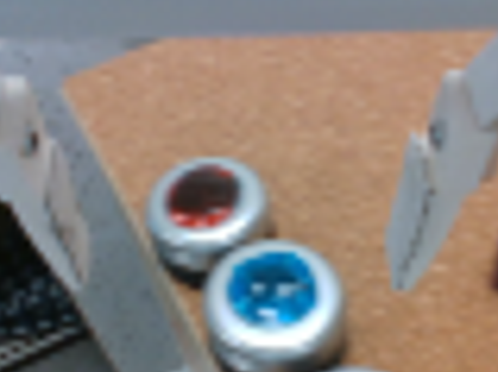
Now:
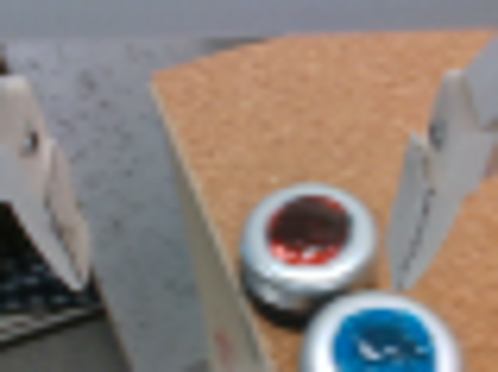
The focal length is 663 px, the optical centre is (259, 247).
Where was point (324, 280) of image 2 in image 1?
[221, 238]
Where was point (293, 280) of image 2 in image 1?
[196, 242]
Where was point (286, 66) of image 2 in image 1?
[185, 55]
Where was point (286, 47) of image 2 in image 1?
[184, 38]
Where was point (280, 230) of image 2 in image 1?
[178, 200]
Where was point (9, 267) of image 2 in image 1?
out of view
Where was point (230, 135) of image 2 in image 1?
[138, 126]
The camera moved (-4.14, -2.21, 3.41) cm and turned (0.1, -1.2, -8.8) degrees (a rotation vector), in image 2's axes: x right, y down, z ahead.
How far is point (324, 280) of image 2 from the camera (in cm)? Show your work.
In image 1: (221, 238)
Lens distortion: small
Corrected for the turn = (221, 238) rotated by (-0.1, 1.2, 8.8) degrees = (237, 235)
Parallax in x = 237 - 324 = -87 px
Pixels from centre = 237 - 259 = -22 px
Depth = (focal length × move right - pixels from centre × move ahead) / parallax = (663 × (-4.14) - (-22) × 3.41) / (-87) = (-2744.82 - (-75.02)) / (-87) = -2669.8 / (-87) = 30.7 cm
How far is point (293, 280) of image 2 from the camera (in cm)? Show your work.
In image 1: (196, 242)
Lens distortion: small
Corrected for the turn = (196, 242) rotated by (-0.1, 1.2, 8.8) degrees = (211, 235)
Parallax in x = 211 - 293 = -82 px
Pixels from centre = 211 - 259 = -48 px
Depth = (focal length × move right - pixels from centre × move ahead) / parallax = (663 × (-4.14) - (-48) × 3.41) / (-82) = (-2744.82 - (-163.68)) / (-82) = -2581.14 / (-82) = 31.5 cm
